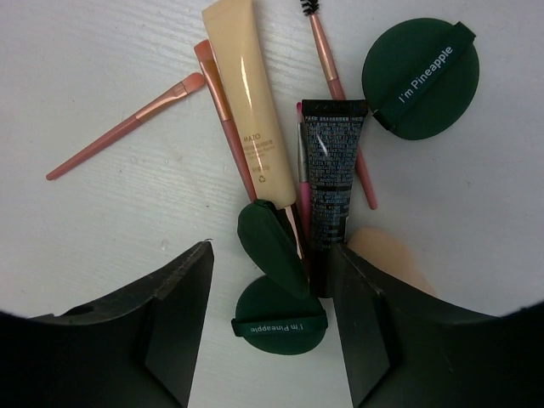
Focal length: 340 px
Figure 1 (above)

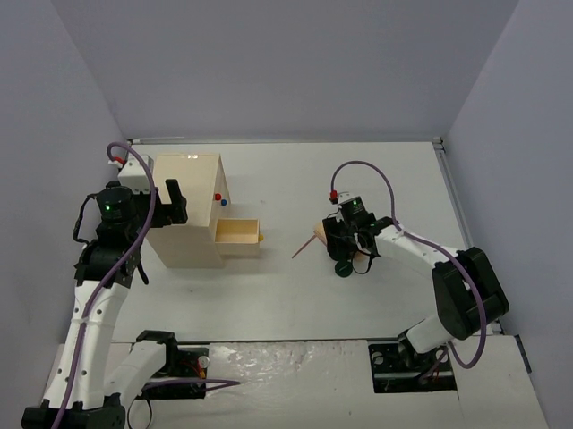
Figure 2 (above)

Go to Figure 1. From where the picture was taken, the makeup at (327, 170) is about 5.9 in away.
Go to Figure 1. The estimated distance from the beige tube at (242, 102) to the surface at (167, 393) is 4.5 in.
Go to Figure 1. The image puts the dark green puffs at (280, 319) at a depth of 7.0 in.
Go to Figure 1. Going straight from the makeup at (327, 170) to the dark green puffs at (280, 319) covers 3.3 in.
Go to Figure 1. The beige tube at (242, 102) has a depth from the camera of 5.9 in.
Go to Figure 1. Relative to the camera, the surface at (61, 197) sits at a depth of 7.4 in.
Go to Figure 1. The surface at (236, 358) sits 8.1 in from the camera.
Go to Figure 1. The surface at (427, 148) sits 6.2 in from the camera.
